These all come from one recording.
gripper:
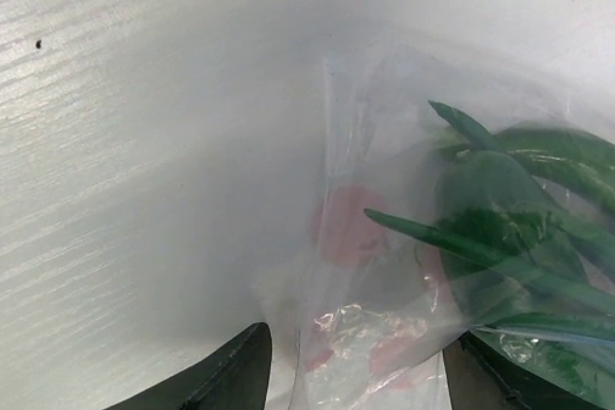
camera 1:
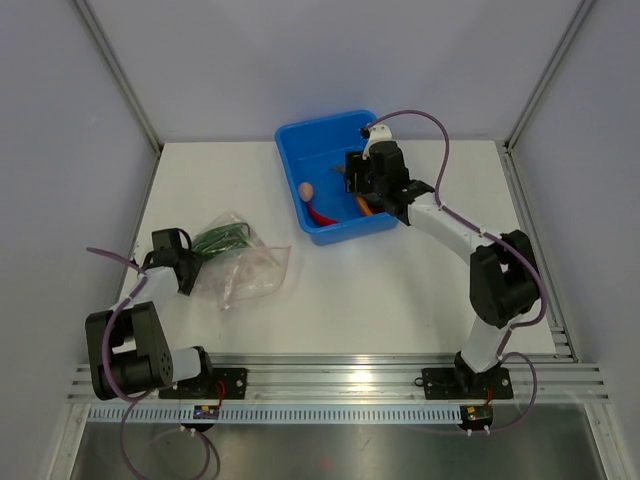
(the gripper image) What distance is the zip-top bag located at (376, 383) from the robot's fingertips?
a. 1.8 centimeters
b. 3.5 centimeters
a.
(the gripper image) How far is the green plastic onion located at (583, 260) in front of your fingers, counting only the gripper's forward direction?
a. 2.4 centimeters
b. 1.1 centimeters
a.
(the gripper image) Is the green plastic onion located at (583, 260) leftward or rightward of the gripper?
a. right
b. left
a.
